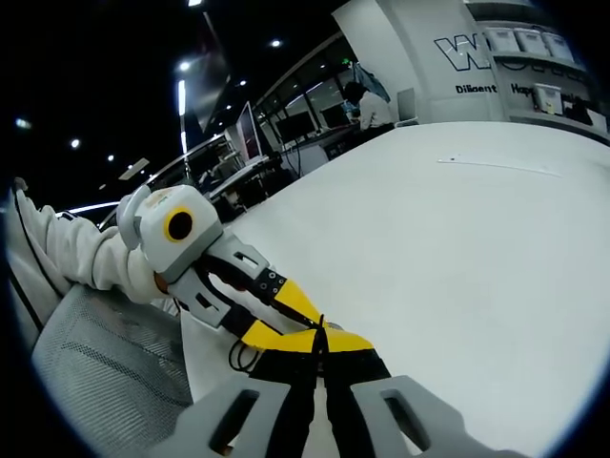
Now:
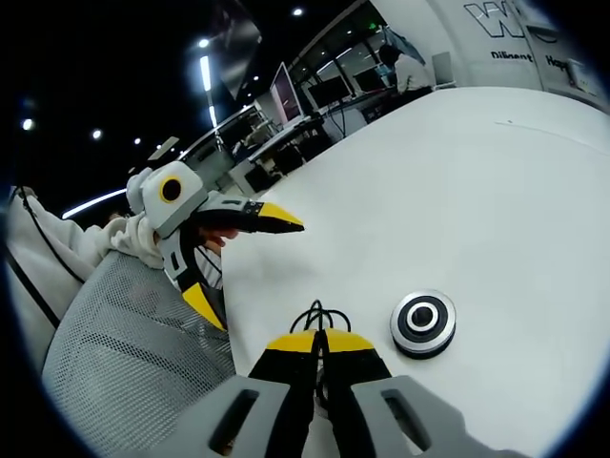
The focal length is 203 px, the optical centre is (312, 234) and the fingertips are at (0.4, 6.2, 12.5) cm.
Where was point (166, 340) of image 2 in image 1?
[132, 355]
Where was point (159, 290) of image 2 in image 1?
[128, 317]
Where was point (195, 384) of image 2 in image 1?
[158, 395]
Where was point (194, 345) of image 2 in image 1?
[156, 363]
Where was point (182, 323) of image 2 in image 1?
[145, 345]
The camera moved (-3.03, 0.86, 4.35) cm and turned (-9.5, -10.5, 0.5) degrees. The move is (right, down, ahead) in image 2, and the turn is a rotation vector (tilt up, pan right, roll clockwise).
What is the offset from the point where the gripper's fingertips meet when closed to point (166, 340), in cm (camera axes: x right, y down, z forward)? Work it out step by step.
Match in image 1: (132, 355)
Lens distortion: too large to triangulate
Estimated depth: about 16.2 cm
Right of the camera: about -16.6 cm
Down from the camera: about 12.0 cm
From the fingertips = (right, down, depth) - fingertips = (-16.6, 12.0, 16.2) - (0.4, 6.2, 12.5) = (-17.0, 5.8, 3.7) cm
Between the fingers? no
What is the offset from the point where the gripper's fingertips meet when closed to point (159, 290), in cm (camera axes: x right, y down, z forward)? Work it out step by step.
Match in image 1: (128, 317)
Lens distortion: too large to triangulate
Estimated depth: about 21.4 cm
Right of the camera: about -21.2 cm
Down from the camera: about 7.7 cm
From the fingertips = (right, down, depth) - fingertips = (-21.2, 7.7, 21.4) - (0.4, 6.2, 12.5) = (-21.6, 1.5, 8.9) cm
Between the fingers? no
